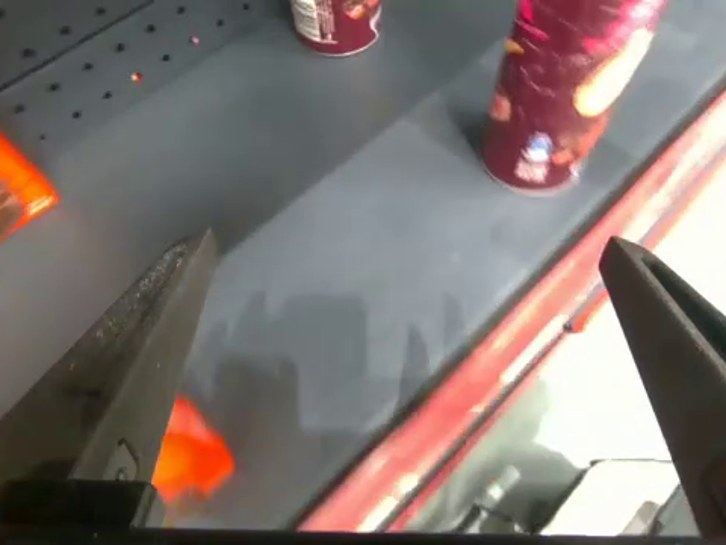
Comparing how far the spot at pixel (628, 38) and the spot at pixel (412, 271) are from the camera, the farther is the spot at pixel (412, 271).
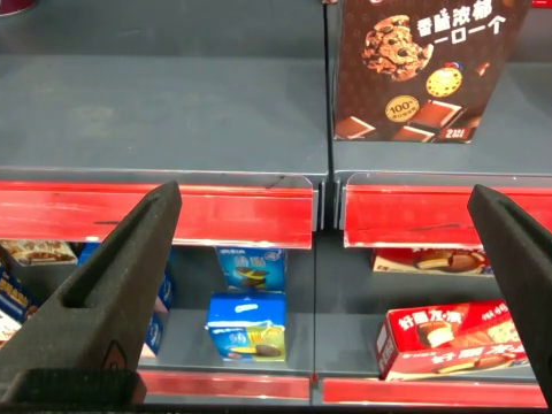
Comparing how far the spot at pixel (408, 281) and the spot at pixel (260, 24) are from the camera, the farther is the spot at pixel (408, 281).
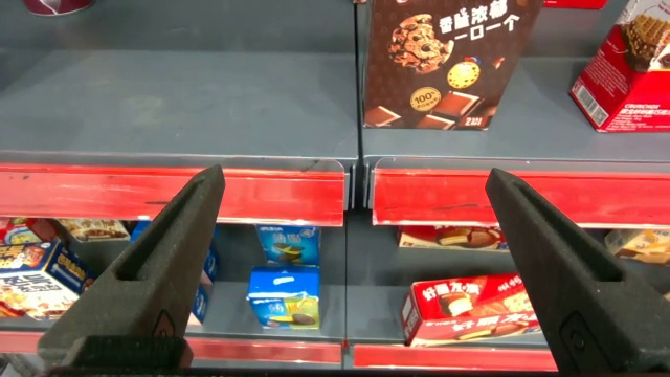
Comparing how far the spot at pixel (538, 40) and the spot at pixel (410, 64) are from the camera, the farther is the spot at pixel (538, 40).
